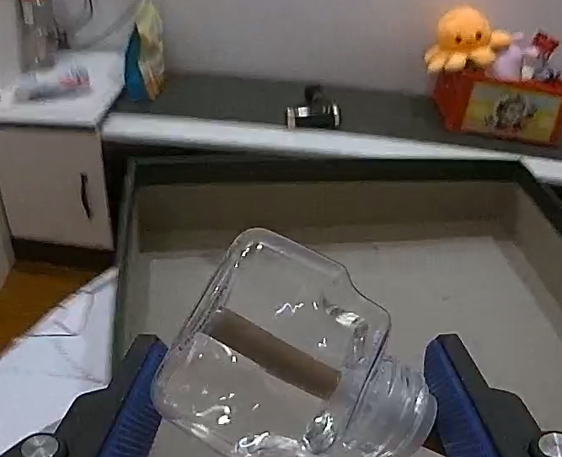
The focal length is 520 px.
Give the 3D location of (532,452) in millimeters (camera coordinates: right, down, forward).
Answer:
(42, 38, 74)

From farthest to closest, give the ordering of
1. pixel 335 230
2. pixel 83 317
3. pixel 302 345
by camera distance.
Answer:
pixel 335 230 > pixel 83 317 > pixel 302 345

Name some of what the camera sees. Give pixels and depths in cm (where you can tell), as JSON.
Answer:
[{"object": "grey open box", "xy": [559, 246], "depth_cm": 31.5}, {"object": "white round table", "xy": [11, 398], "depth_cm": 23.3}, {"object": "clear plastic bottle", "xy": [285, 356]}, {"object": "red toy bin", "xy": [504, 107], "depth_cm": 115.1}]

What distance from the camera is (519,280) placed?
335 millimetres

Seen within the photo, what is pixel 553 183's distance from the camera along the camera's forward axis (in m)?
1.084

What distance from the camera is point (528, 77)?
1.192 m

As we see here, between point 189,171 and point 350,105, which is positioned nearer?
point 189,171

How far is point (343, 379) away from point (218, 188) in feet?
0.768

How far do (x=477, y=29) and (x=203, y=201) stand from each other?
3.337ft

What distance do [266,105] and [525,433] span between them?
1178 mm

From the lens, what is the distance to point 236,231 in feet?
1.122

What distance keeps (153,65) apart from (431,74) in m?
0.735

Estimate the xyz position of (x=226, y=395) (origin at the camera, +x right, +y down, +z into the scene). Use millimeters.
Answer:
(-12, 36, 107)

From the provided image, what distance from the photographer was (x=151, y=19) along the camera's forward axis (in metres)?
1.141

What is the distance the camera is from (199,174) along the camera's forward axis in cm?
32.2

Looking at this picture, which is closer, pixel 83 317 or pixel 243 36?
pixel 83 317

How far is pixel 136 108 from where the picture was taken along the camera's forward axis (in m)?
1.151

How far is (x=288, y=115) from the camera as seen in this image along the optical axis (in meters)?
1.127
